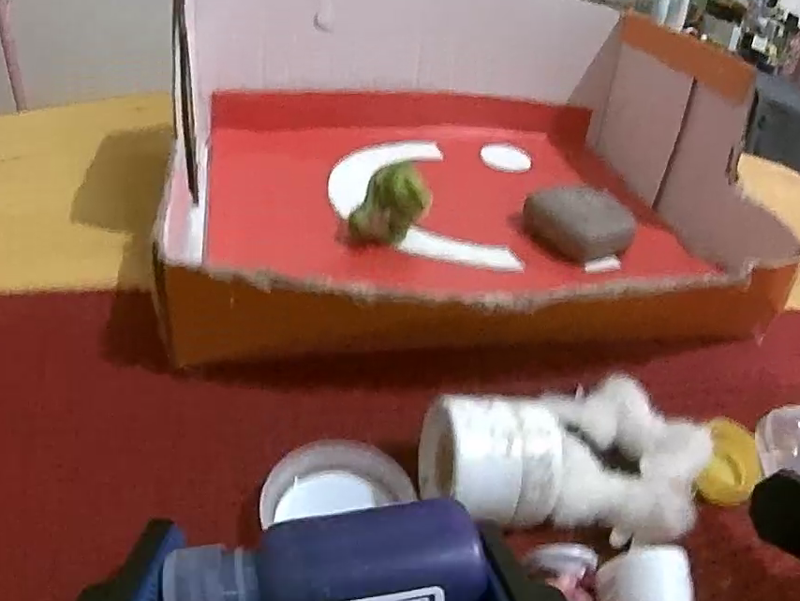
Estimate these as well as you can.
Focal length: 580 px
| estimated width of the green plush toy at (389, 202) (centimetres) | 2.6 |
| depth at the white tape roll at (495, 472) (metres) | 0.131 |
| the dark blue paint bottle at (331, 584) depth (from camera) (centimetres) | 9.1 |
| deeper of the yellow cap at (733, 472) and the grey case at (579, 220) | grey case |
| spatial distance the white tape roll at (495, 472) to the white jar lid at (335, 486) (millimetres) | 47 |
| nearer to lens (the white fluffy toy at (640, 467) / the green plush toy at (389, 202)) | white fluffy toy |
